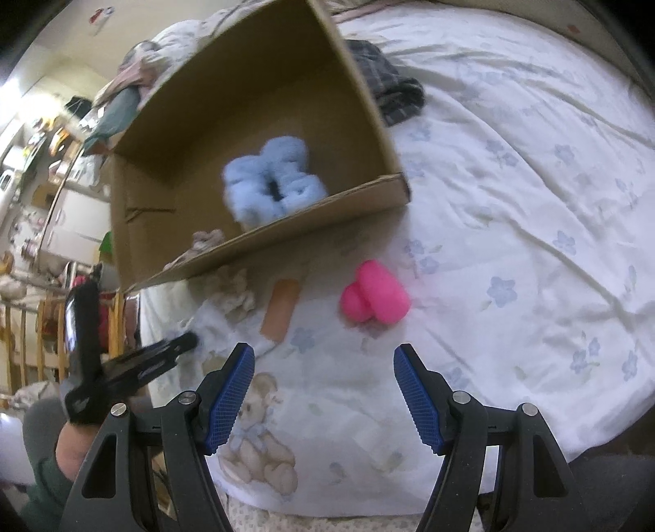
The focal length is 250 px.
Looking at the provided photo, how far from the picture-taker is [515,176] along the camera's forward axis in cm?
15.2

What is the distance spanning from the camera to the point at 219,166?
25.3cm

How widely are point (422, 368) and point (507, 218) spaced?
144 millimetres

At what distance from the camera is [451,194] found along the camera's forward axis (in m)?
0.178

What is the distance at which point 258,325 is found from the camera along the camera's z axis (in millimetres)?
228

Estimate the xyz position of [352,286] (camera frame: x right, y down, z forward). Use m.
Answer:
(0.019, 0.002, 0.175)

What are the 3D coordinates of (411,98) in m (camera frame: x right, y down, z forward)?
(0.087, -0.188, 0.194)

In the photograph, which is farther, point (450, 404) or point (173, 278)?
point (173, 278)

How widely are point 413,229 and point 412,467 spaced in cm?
18.5

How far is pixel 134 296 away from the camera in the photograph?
1292mm

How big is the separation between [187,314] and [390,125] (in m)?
0.318

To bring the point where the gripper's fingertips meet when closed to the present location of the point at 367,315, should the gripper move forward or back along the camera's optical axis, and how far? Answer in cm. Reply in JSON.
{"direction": "forward", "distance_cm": 4.3}

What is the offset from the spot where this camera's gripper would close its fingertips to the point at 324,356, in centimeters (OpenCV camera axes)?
(-0.2, 2.1, 6.6)

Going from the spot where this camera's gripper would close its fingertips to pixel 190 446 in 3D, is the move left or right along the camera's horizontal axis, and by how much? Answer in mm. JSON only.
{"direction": "left", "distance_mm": 39}

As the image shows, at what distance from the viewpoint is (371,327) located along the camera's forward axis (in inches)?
7.28

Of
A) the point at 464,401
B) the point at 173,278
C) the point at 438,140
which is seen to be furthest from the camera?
the point at 173,278

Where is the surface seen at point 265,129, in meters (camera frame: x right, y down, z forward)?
(-0.063, -0.162, 0.223)

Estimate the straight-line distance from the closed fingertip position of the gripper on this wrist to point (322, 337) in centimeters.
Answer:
7.1

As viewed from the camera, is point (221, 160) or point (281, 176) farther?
point (221, 160)

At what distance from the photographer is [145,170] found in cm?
24.4

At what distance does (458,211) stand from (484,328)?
0.301 feet

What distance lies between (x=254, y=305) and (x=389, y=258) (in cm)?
12.4

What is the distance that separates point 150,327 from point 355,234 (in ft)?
1.102

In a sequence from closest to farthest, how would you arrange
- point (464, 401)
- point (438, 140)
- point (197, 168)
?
point (464, 401) < point (438, 140) < point (197, 168)

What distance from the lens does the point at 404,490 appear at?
139mm

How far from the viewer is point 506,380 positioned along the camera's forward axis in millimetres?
130

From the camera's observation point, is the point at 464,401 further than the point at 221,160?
No
